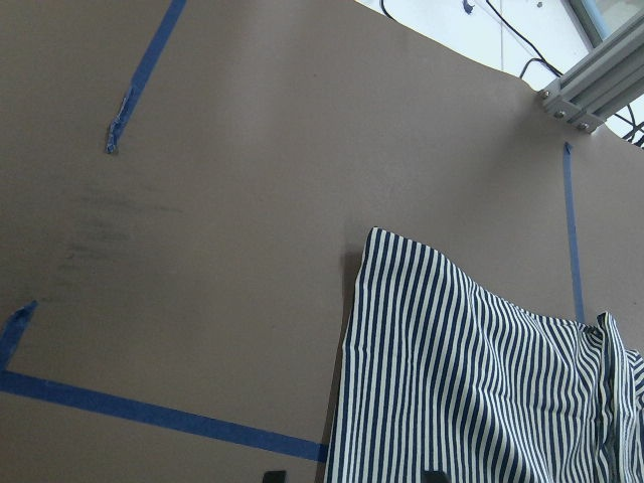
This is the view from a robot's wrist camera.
point (73, 233) distance from viewpoint: 27 centimeters.
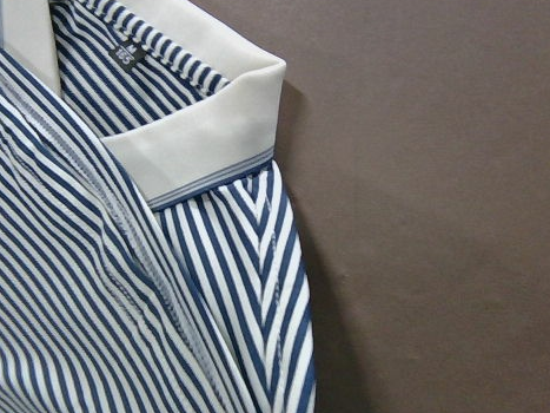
point (179, 8) distance from viewpoint: 25 centimeters.
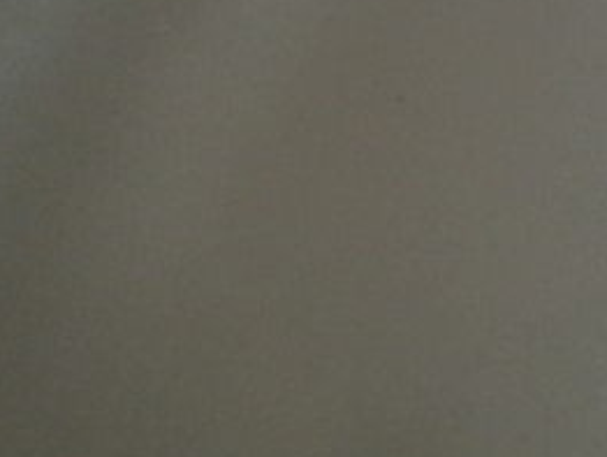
point (269, 407) distance from viewpoint: 24 centimeters.
